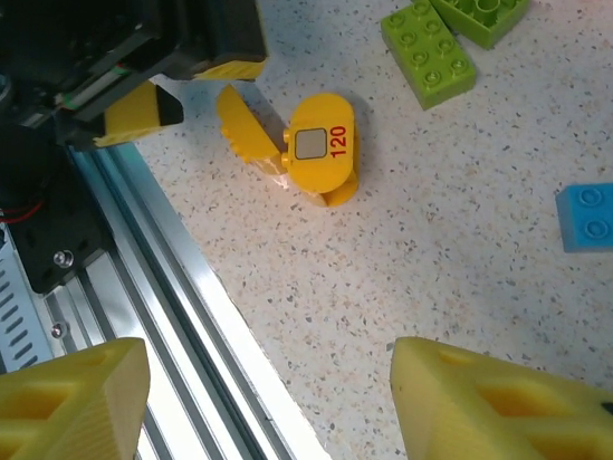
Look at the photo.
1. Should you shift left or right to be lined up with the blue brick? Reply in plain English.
To grasp the blue brick, the jaws have to slide right.
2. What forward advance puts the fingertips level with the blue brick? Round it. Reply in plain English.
In the pointing direction, the distance still to close between the jaws and the blue brick is 0.12 metres.
